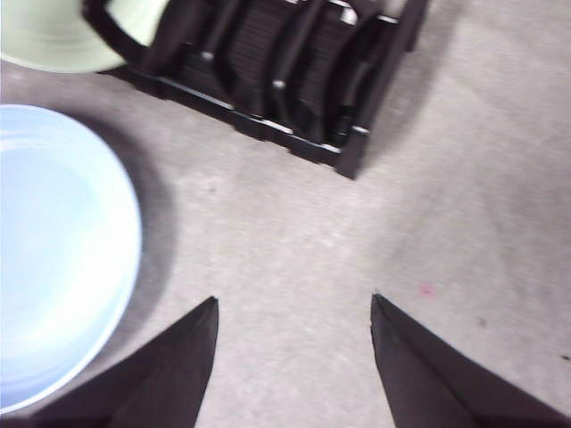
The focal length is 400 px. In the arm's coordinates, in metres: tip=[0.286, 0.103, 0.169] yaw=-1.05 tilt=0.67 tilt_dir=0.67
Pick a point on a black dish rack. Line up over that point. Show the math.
Black dish rack: pixel (298, 73)
Where the gripper would land: (318, 321)
Gap right in the picture ≈ -0.007 m
Gap up in the picture ≈ 0.133 m
Picture right, in the arm's axes = (cos(yaw), sin(yaw)) = (cos(-1.05), sin(-1.05)) = (0.498, -0.867)
Picture up, in the arm's axes = (-sin(yaw), cos(yaw)) = (0.867, 0.498)
Move = gap right × picture right + gap up × picture up = -0.007 × (0.498, -0.867) + 0.133 × (0.867, 0.498) = (0.112, 0.072) m
Goal = tip + move = (0.286, 0.103) + (0.112, 0.072) = (0.398, 0.175) m
Distance to move = √(0.112² + 0.072²) = 0.133 m
Lined up before the move (within 0.02 m)? 0.133 ≥ 0.02, so no
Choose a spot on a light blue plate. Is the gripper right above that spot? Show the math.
Light blue plate: pixel (70, 226)
Where the gripper would land: (318, 321)
Gap right in the picture ≈ -0.171 m
Gap up in the picture ≈ 0.062 m
Picture right, in the arm's axes = (cos(yaw), sin(yaw)) = (cos(-1.05), sin(-1.05)) = (0.498, -0.867)
Picture up, in the arm's axes = (-sin(yaw), cos(yaw)) = (0.867, 0.498)
Move = gap right × picture right + gap up × picture up = -0.171 × (0.498, -0.867) + 0.062 × (0.867, 0.498) = (-0.031, 0.179) m
Goal = tip + move = (0.286, 0.103) + (-0.031, 0.179) = (0.255, 0.282) m
Distance to move = √((-0.031)² + 0.179²) = 0.182 m
Lined up (within 0.02 m)? 0.182 ≥ 0.02, so no
